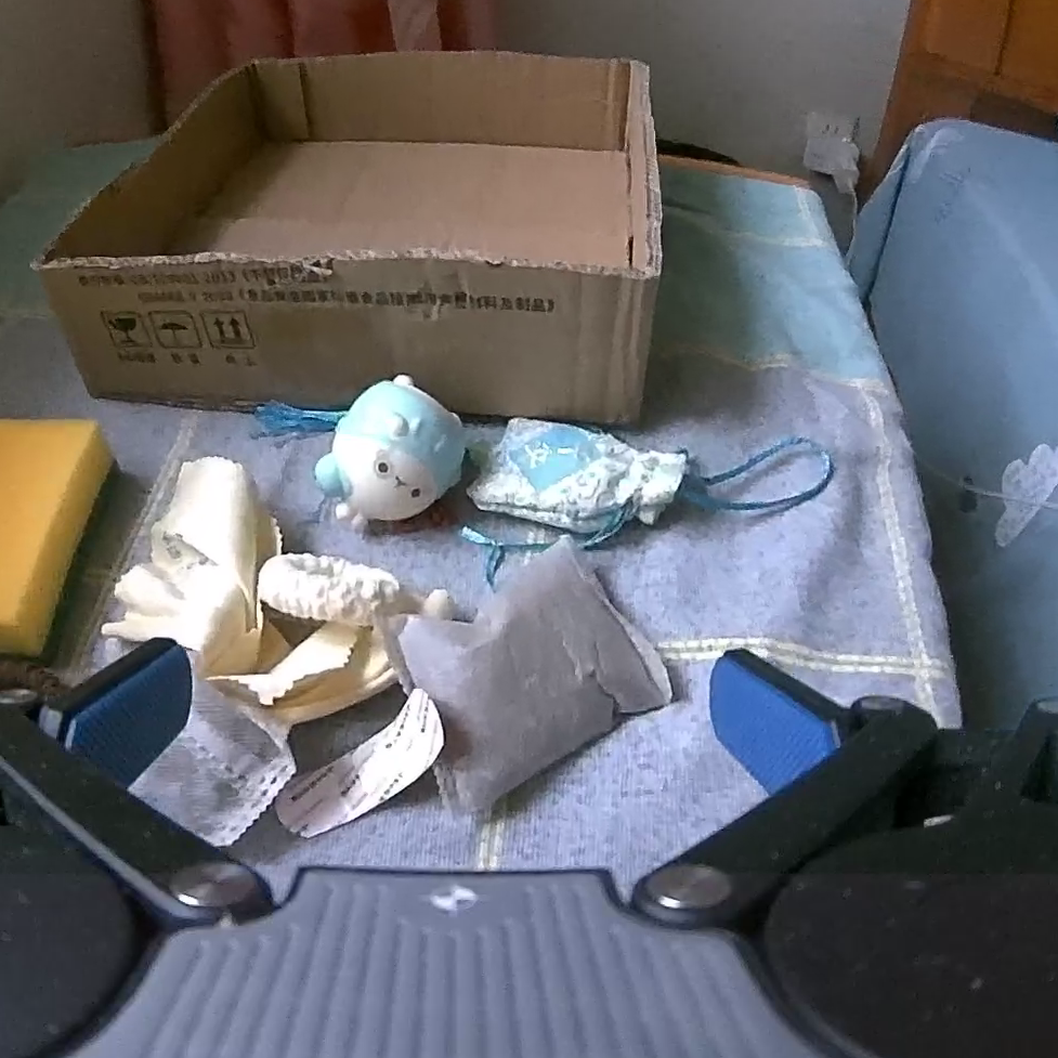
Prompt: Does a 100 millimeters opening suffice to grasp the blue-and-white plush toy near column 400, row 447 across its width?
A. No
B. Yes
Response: B

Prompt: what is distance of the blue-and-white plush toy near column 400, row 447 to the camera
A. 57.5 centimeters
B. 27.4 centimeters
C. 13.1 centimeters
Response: B

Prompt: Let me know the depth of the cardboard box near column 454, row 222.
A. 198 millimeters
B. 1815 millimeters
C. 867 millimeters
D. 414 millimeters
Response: D

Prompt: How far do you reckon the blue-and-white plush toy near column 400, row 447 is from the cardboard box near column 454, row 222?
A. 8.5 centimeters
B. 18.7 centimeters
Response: B

